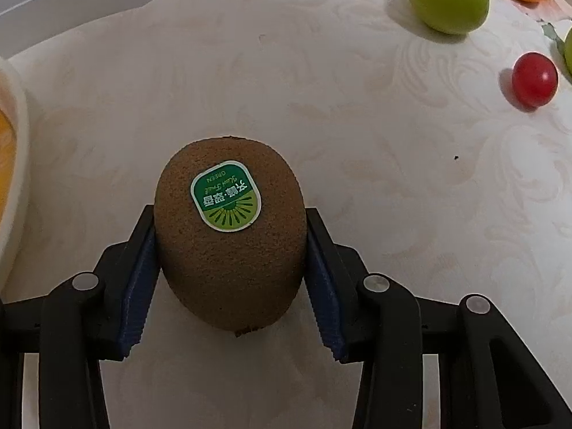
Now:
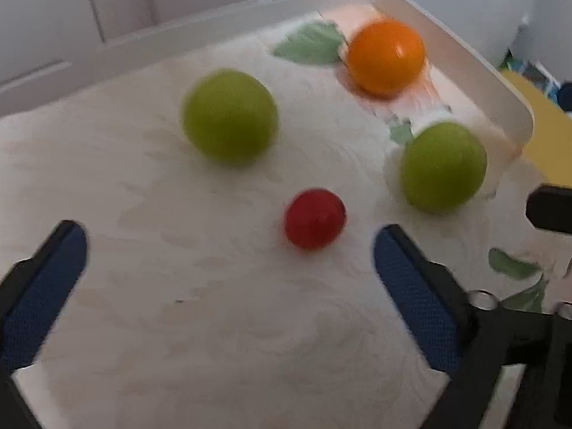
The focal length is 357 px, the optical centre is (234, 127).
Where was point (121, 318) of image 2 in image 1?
[406, 185]
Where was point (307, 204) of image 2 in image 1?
[533, 66]
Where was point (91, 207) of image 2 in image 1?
[326, 76]
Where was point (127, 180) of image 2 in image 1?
[356, 48]
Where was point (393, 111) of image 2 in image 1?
[538, 14]
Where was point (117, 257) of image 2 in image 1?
[378, 121]
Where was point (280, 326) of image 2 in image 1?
[536, 176]
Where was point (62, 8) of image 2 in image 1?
out of view
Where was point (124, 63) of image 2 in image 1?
out of view
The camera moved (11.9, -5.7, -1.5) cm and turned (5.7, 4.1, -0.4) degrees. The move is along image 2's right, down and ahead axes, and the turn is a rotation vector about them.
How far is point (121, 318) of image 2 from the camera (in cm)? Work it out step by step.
In image 1: (406, 185)
Lens distortion: too large to triangulate
Estimated depth: about 15.4 cm
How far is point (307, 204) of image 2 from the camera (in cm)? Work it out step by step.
In image 1: (533, 66)
Lens distortion: too large to triangulate
Estimated depth: about 16.9 cm
